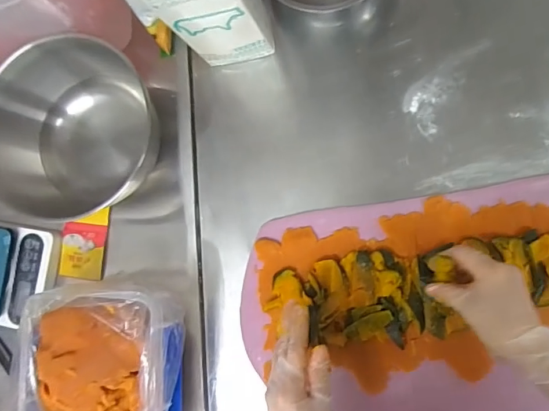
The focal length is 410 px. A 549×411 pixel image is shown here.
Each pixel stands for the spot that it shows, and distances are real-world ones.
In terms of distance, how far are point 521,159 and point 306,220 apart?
0.28 meters

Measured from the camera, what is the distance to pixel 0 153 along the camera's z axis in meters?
0.55

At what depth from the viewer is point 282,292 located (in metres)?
0.52

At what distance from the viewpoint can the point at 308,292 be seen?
0.51m

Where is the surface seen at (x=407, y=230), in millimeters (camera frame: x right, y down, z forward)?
(167, 31, 496)

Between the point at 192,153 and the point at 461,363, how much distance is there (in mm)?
429

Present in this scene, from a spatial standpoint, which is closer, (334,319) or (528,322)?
(528,322)

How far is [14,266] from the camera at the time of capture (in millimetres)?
603

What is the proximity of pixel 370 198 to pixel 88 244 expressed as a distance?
1.271 feet

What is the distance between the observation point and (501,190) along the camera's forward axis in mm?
479

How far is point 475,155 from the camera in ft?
1.59

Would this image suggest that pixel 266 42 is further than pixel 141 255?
No

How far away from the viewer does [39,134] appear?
58.4 cm

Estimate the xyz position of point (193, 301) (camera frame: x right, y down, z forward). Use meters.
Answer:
(-0.101, 0.125, 0.556)

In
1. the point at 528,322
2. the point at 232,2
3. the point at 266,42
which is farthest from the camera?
the point at 266,42

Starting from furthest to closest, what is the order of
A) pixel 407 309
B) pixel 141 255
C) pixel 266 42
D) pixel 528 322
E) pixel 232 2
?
pixel 141 255 → pixel 266 42 → pixel 407 309 → pixel 232 2 → pixel 528 322

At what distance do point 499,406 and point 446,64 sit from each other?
42.8 centimetres

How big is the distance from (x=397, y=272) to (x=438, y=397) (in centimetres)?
16.8

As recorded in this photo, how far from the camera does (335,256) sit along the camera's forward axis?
513 millimetres

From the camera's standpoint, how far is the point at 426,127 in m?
0.51

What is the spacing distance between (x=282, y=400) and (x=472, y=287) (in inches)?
8.31

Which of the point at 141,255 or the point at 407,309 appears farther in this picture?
the point at 141,255

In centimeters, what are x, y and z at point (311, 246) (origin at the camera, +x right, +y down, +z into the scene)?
(5.0, 5.2, 52.4)
